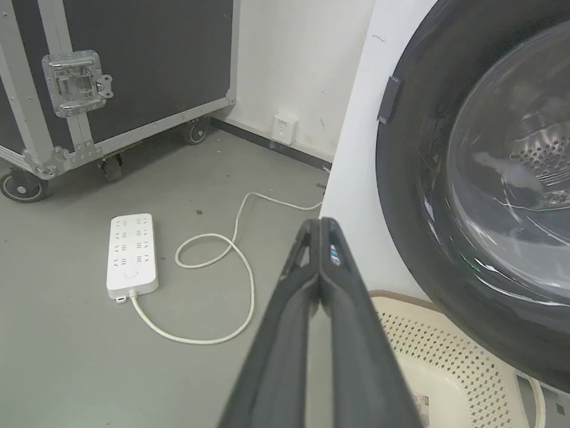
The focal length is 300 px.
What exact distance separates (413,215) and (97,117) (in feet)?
2.489

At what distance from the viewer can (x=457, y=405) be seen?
0.525 metres

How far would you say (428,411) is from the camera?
1.657 feet

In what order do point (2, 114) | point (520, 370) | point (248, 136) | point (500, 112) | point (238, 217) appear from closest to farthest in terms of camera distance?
1. point (500, 112)
2. point (520, 370)
3. point (2, 114)
4. point (238, 217)
5. point (248, 136)

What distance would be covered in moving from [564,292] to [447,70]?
37.5 centimetres

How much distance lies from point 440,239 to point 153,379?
21.17 inches

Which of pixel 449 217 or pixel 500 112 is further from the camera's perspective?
pixel 449 217

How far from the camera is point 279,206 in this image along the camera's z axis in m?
0.977

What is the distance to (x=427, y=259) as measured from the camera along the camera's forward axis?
0.474 meters

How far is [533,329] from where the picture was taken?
387 mm

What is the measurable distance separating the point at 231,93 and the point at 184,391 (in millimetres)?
1041

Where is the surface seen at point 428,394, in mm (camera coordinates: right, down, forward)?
(271, 346, 539)

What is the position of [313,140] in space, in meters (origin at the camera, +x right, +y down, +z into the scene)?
(0.108, -0.288, 1.169)

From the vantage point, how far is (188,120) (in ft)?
3.475

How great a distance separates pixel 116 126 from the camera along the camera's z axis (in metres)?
0.824

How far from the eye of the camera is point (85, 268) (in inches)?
27.97

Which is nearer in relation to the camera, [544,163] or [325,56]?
[544,163]

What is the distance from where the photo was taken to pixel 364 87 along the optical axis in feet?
1.415

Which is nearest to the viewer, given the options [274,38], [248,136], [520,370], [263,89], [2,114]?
[520,370]

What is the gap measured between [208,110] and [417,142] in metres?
0.905

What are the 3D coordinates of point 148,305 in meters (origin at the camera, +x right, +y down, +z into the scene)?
(-0.279, 0.188, 0.654)

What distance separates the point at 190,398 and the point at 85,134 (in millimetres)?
630

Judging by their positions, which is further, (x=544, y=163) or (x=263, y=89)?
(x=263, y=89)
